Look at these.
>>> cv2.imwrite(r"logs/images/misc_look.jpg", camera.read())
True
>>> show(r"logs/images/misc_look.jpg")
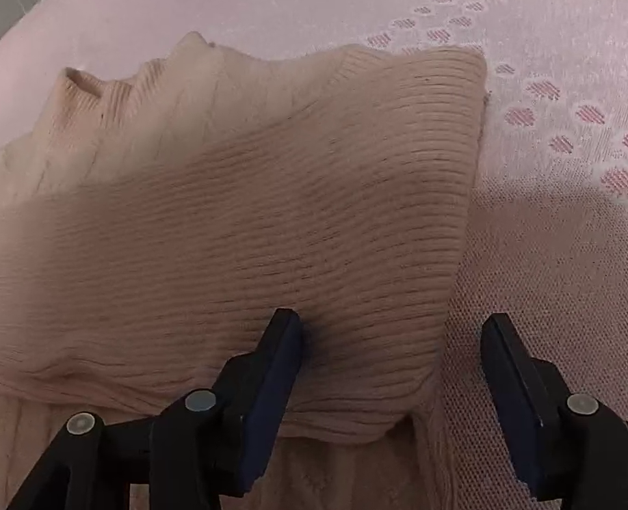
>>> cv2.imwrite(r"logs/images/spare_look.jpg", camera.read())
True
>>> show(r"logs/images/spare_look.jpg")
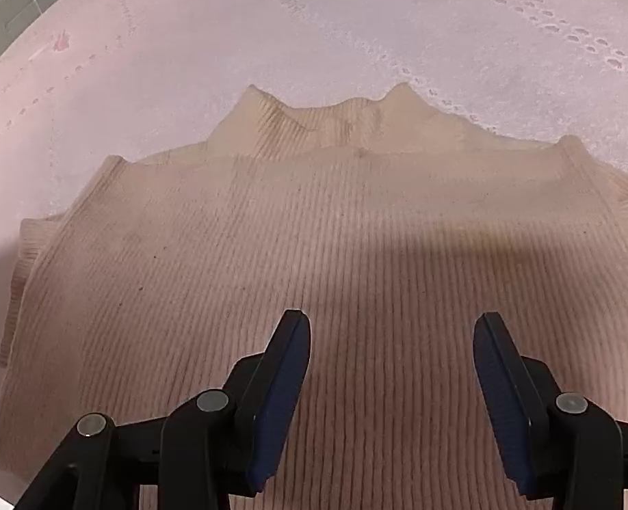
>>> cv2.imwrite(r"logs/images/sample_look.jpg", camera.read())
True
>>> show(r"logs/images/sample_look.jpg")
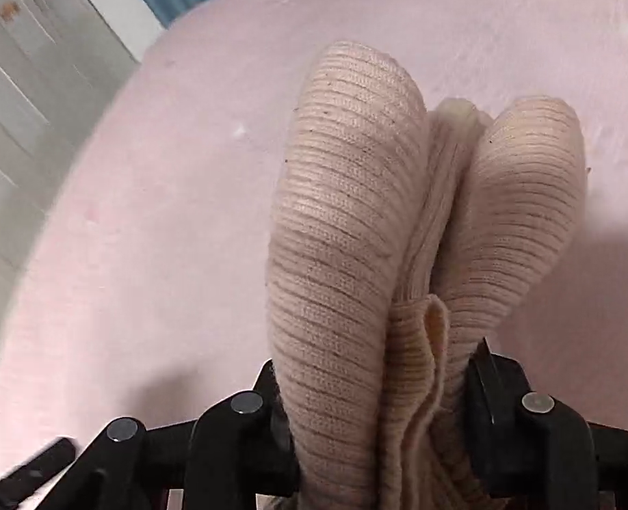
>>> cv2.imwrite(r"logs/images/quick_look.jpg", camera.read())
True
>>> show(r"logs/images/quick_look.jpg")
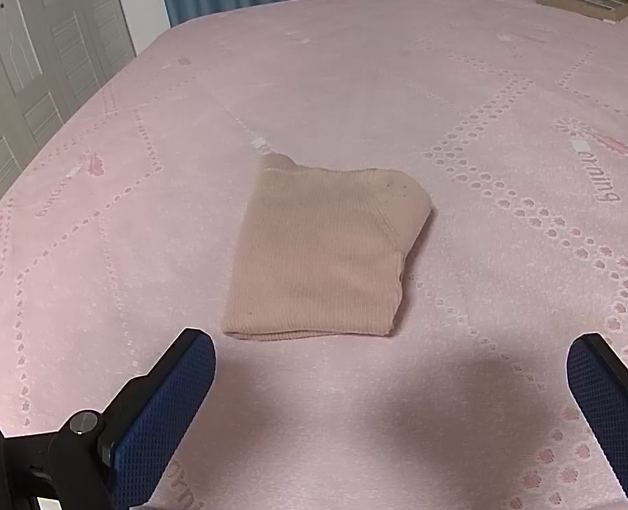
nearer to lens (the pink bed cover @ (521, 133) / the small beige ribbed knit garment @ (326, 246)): the small beige ribbed knit garment
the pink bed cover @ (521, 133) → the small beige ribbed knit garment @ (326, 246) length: 41 cm
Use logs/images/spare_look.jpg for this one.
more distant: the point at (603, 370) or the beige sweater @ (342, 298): the beige sweater @ (342, 298)
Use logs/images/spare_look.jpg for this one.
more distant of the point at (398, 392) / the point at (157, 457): the point at (398, 392)
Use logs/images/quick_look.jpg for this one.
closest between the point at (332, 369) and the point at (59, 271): the point at (332, 369)
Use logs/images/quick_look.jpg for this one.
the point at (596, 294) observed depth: 38 cm
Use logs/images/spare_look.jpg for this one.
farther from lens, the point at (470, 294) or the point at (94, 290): the point at (94, 290)
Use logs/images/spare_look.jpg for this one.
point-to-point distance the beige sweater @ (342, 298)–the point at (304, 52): 27 cm
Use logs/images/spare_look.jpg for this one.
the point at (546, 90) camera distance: 28 cm
